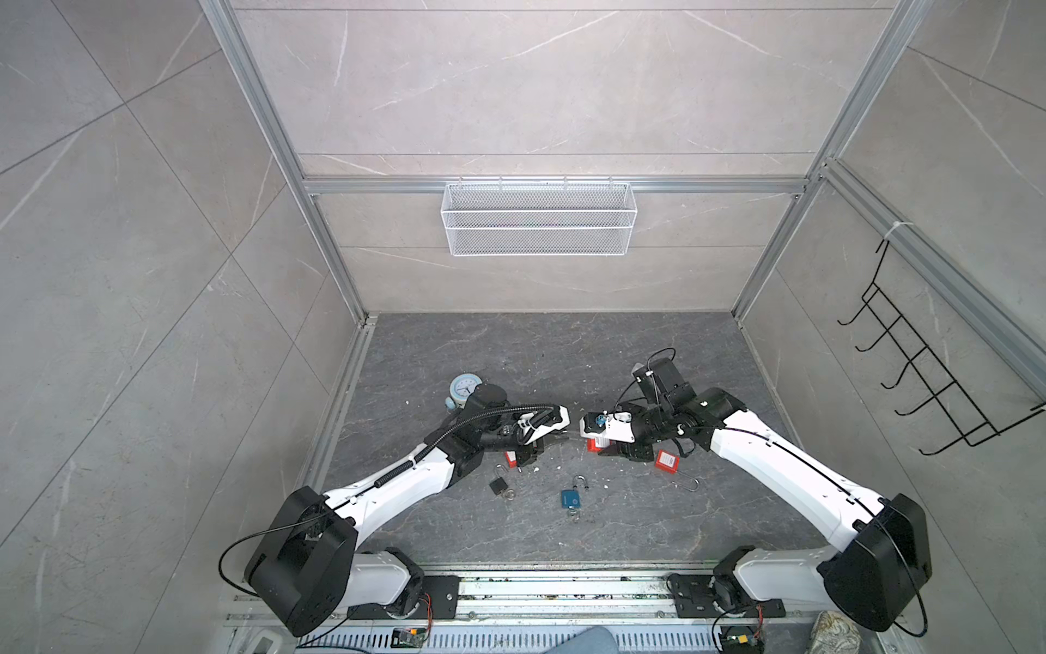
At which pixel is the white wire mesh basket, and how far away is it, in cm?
(583, 218), 91.8 cm
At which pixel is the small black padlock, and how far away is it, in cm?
(499, 485), 89.3 cm
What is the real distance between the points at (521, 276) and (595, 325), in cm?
26.9
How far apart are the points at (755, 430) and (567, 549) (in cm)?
47.1
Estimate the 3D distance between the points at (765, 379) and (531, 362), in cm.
67.5
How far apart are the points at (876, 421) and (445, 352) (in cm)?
101.3
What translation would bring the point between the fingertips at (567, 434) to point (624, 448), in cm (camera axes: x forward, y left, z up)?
-7.1, -9.4, -0.9
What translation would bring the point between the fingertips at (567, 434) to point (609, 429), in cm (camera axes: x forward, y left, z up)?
-11.0, -6.0, 3.2
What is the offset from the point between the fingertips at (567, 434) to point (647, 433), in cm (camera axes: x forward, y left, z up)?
-10.4, -12.5, 2.6
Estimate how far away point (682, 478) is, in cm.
90.5
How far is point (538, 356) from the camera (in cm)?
113.2
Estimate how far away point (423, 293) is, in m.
1.22
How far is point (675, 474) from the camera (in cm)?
90.5
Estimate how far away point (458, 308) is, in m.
1.27
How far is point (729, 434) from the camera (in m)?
0.52
